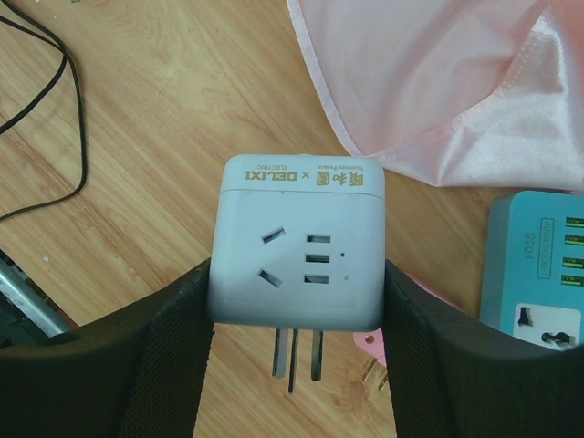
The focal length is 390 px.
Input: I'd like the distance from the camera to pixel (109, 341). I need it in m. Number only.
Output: 0.075
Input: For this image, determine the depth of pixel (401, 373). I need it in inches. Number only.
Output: 4.1
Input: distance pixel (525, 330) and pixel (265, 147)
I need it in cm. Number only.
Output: 18.1
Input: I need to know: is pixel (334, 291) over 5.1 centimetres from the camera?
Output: Yes.
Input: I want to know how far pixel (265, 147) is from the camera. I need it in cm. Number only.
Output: 24.5
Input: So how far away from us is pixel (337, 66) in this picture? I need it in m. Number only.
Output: 0.230
